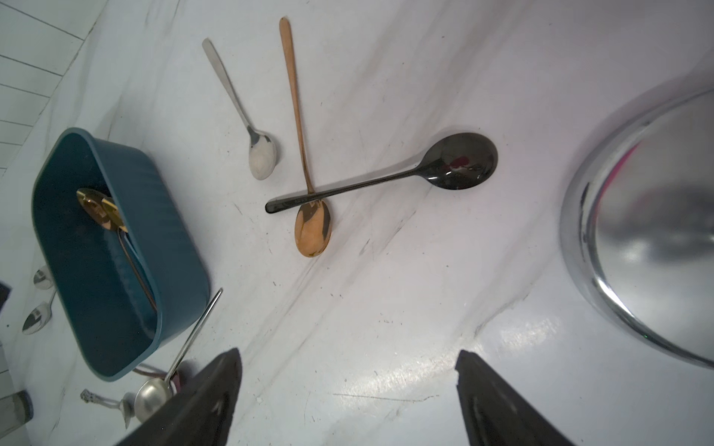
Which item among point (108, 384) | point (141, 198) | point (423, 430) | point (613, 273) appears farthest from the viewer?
point (108, 384)

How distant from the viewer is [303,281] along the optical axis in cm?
24.9

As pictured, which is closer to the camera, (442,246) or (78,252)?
(442,246)

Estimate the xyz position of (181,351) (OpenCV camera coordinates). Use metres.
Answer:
(-0.223, 0.153, 0.310)

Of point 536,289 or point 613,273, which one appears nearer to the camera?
point 613,273

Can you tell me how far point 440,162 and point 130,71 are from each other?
0.405m

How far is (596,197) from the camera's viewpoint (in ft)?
0.527

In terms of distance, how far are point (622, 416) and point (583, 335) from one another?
5.2cm

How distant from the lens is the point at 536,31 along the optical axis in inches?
6.94

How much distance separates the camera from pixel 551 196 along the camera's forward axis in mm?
180

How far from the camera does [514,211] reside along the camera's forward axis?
0.187 meters

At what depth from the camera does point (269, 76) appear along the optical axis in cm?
24.7

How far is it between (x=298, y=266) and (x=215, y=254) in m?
0.111

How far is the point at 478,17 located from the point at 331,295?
240 mm

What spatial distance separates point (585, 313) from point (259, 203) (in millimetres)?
283

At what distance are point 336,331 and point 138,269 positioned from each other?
0.288m

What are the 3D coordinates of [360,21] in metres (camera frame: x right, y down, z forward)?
(0.003, -0.161, 0.215)

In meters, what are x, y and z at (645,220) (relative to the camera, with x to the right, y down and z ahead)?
(0.173, -0.001, 0.158)

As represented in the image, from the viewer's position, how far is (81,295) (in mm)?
295

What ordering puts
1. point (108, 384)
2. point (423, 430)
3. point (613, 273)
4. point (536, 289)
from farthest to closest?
1. point (108, 384)
2. point (423, 430)
3. point (536, 289)
4. point (613, 273)

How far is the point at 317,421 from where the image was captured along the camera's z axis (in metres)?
0.254

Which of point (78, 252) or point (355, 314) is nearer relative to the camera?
point (355, 314)

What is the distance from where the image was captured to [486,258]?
0.195 meters
